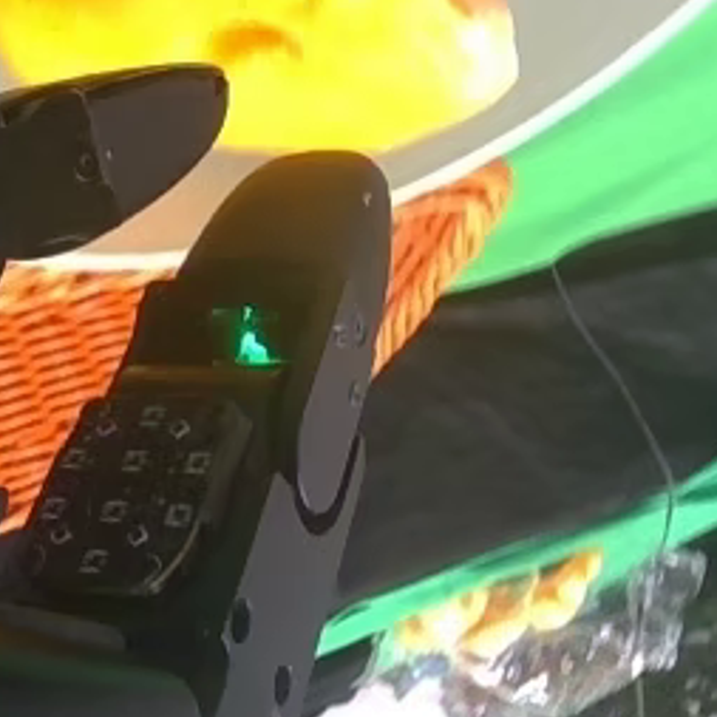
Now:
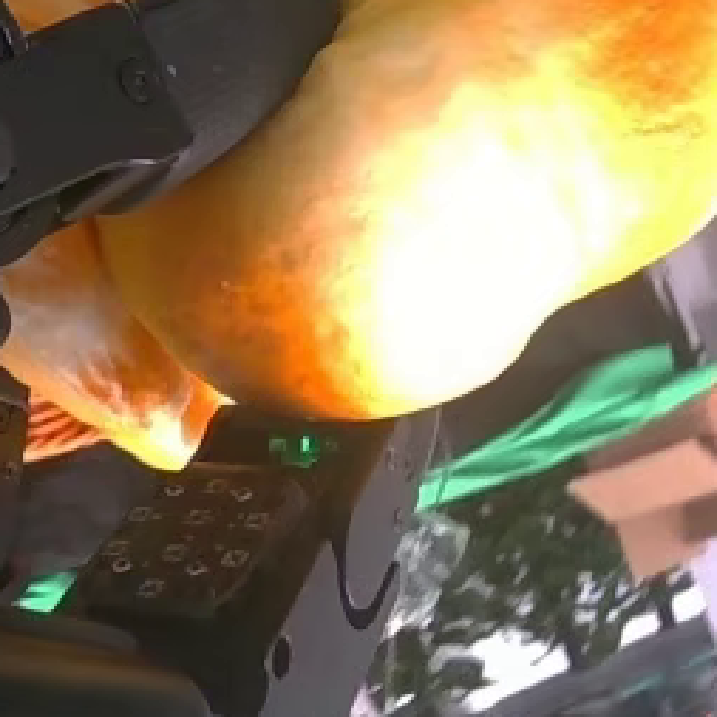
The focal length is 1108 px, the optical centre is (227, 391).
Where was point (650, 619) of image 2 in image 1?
out of view
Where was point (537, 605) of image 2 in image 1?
out of view
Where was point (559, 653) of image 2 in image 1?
out of view
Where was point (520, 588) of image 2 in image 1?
out of view
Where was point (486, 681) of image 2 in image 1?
out of view
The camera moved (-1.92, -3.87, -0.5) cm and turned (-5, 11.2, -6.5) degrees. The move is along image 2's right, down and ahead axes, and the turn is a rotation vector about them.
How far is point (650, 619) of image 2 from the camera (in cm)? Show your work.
Match in image 1: out of view, so can't triangulate
Depth ≈ 520.1 cm
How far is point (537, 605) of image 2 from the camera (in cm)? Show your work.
Match in image 1: out of view, so can't triangulate
Depth ≈ 499.5 cm
